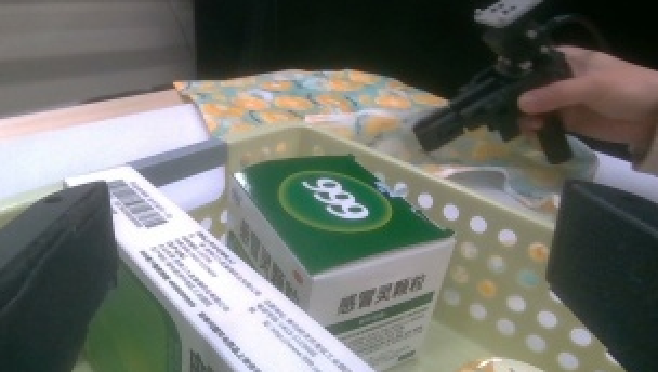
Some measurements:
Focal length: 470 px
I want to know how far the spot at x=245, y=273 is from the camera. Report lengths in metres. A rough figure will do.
The spot at x=245, y=273 lies at roughly 0.14 m from the camera.
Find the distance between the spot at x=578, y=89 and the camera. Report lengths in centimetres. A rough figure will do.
The spot at x=578, y=89 has a depth from the camera of 40 cm.
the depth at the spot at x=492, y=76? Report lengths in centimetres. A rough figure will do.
Relative to the camera, the spot at x=492, y=76 sits at a depth of 45 cm.
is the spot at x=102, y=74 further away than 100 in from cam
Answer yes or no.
no
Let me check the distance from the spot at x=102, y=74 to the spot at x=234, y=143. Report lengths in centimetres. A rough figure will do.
Going straight from the spot at x=102, y=74 to the spot at x=234, y=143 covers 157 cm.
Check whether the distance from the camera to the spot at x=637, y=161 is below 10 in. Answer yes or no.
no
